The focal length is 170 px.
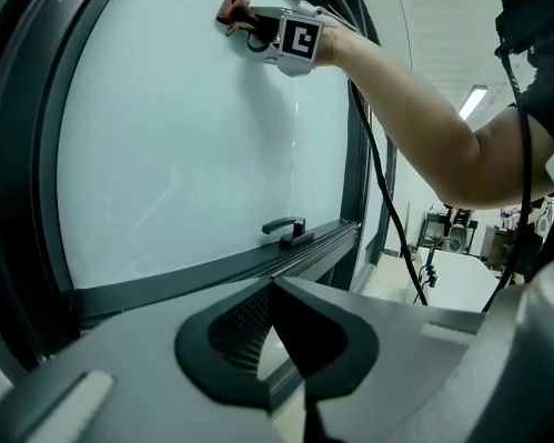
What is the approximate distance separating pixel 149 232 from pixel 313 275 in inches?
14.57

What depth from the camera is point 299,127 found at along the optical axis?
14.85 inches

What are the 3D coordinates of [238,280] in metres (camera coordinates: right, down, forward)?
(-0.057, 0.088, 0.242)

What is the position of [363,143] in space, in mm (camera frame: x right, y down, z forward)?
(370, -319, 615)

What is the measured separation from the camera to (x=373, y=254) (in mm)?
2267

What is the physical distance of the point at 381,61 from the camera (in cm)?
11.9

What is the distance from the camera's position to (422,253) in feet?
4.835

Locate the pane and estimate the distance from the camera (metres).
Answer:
[173, 128], 0.179 metres

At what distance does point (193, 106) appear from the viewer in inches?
7.42

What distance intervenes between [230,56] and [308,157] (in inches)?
12.04

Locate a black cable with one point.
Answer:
(401, 232)

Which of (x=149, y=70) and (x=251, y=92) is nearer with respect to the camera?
(x=149, y=70)

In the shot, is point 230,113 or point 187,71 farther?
point 230,113

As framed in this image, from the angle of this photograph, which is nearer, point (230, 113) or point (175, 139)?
point (175, 139)

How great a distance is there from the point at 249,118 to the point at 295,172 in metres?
0.182

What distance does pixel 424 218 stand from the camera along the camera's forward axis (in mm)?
2649

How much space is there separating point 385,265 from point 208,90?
9.933 ft

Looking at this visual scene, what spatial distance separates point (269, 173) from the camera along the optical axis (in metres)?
0.334

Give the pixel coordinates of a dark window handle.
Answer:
[298, 229]

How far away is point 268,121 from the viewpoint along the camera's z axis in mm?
299
